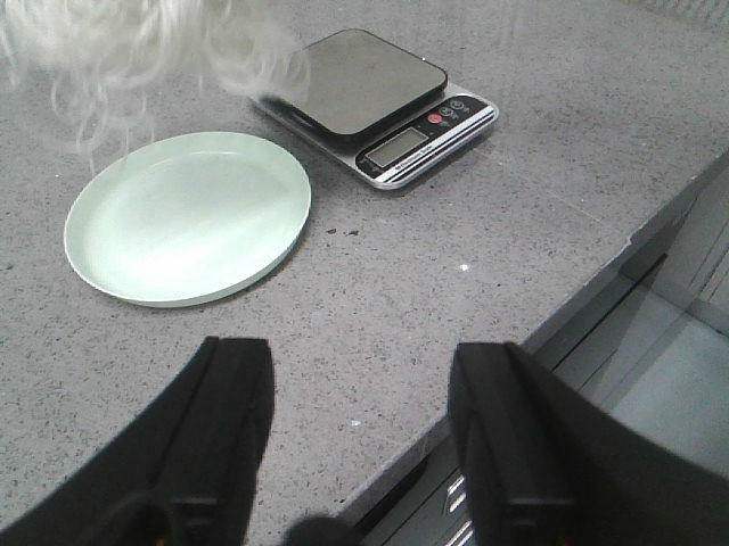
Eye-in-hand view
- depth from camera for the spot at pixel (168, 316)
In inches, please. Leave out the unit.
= 15.1
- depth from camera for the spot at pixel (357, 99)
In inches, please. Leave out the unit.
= 19.2
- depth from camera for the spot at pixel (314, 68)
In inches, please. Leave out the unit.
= 20.8
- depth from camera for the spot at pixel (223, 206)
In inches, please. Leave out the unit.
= 17.6
